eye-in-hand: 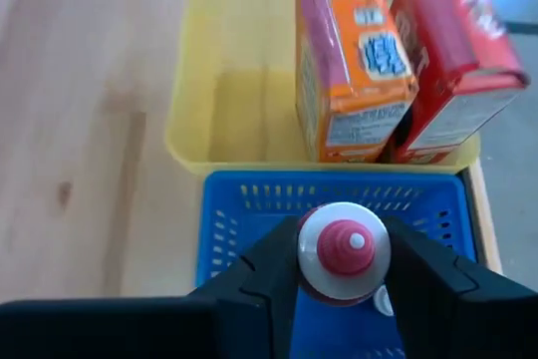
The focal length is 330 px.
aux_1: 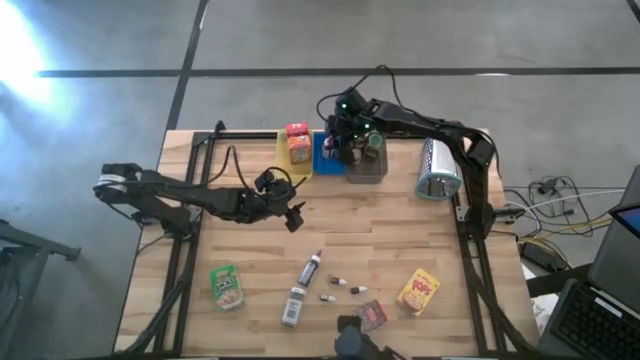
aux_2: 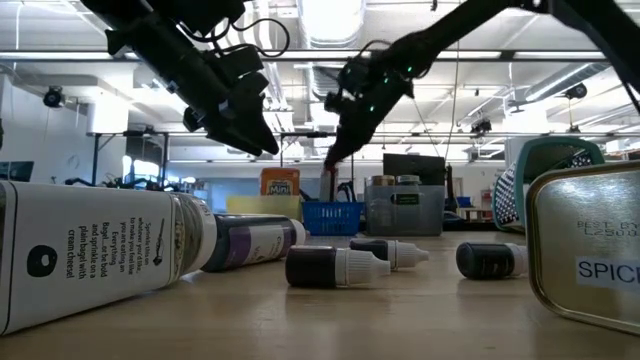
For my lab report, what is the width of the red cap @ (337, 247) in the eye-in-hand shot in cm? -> around 1.5 centimetres
